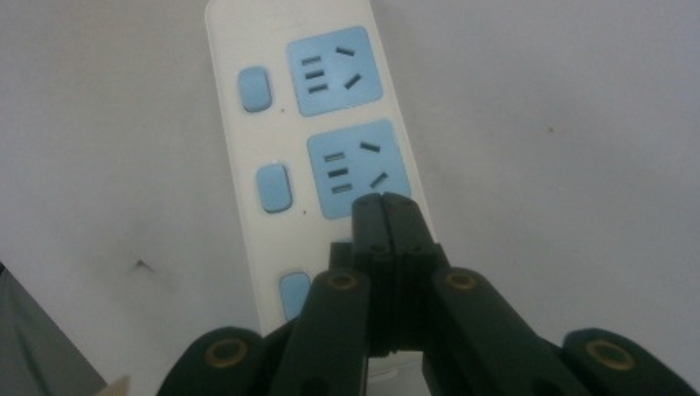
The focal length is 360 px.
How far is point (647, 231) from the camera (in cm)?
15.7
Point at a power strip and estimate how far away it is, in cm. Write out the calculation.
Location: (319, 147)
Edge pixels: (231, 168), (406, 137)
Span in pixels = √((406 - 231)² + (168 - 137)²) = 178 px
Physical span ≈ 6.9 cm
Distance from the camera = focal length · physical span / span in pixels = 360 · 6.9 / 178 = 14.0 cm
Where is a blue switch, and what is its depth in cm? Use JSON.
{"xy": [294, 282], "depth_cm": 13.1}
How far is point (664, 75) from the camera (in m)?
0.168
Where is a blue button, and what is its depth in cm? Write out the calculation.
Location: (253, 86)
Edge pixels: (250, 67), (258, 111)
Span in pixels = √((258 - 250)² + (111 - 67)²) = 45 px
Physical span ≈ 1.9 cm
Distance from the camera = focal length · physical span / span in pixels = 360 · 1.9 / 45 = 15.2 cm
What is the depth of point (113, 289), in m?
0.162
